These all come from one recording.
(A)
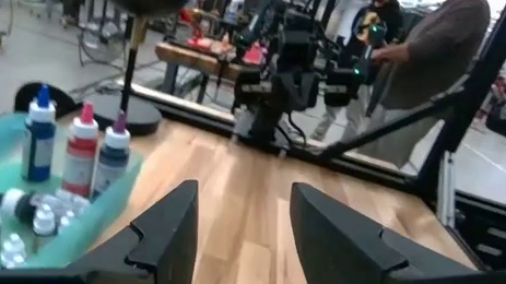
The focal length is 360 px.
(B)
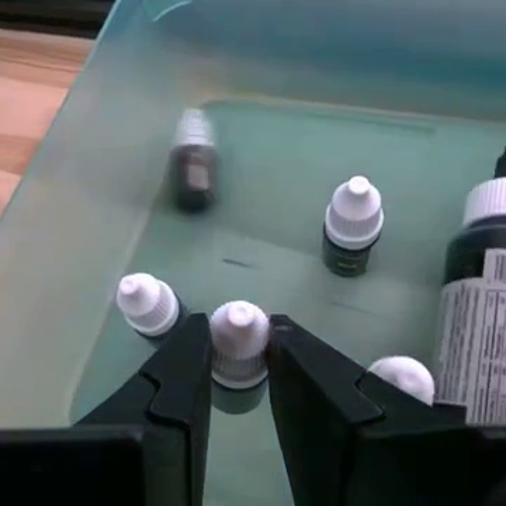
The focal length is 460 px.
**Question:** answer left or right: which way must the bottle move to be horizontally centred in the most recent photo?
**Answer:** Left.

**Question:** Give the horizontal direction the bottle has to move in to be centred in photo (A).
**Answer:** Right.

